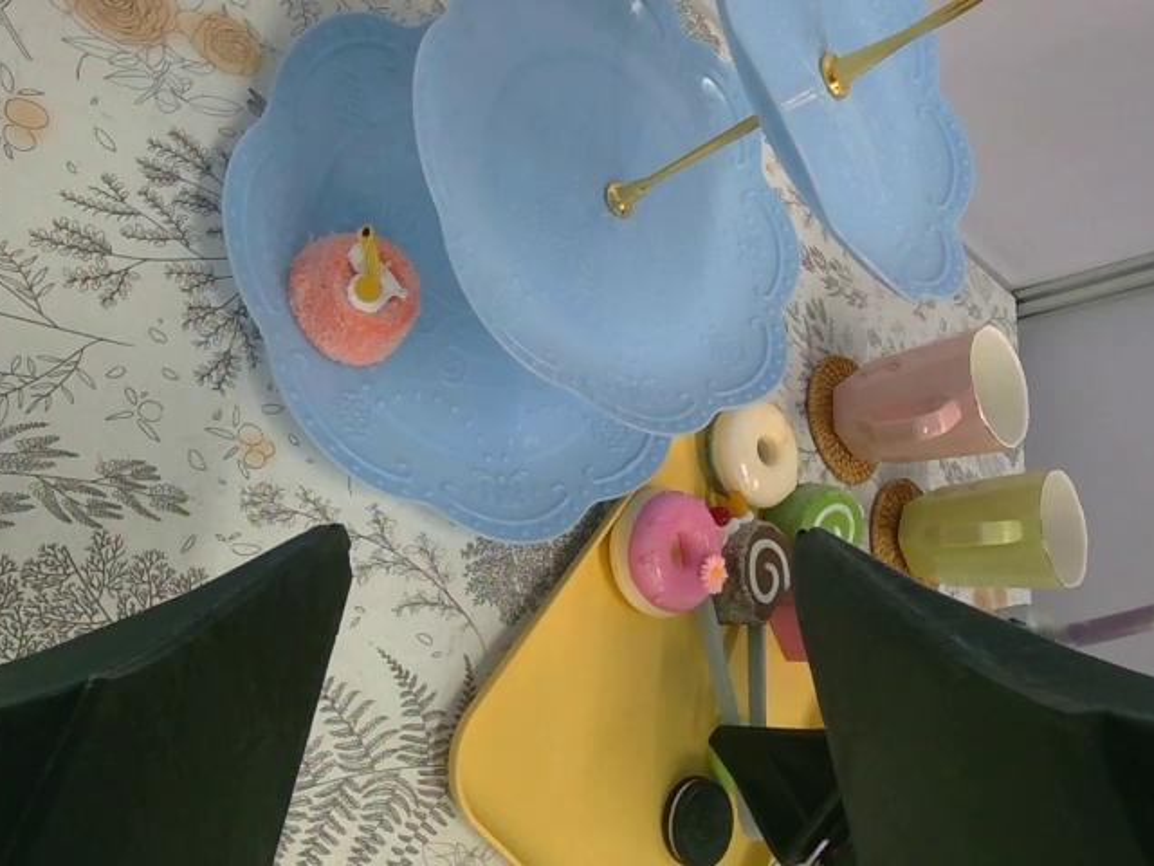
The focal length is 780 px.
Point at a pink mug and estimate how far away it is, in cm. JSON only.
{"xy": [931, 394], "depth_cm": 49.5}
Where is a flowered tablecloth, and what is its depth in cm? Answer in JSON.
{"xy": [13, 451], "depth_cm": 25.8}
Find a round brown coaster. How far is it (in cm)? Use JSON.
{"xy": [828, 401], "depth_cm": 57.6}
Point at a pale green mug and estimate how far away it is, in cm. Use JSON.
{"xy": [987, 529], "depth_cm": 53.4}
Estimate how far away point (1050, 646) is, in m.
0.089
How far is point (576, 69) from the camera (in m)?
0.292
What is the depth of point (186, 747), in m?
0.089
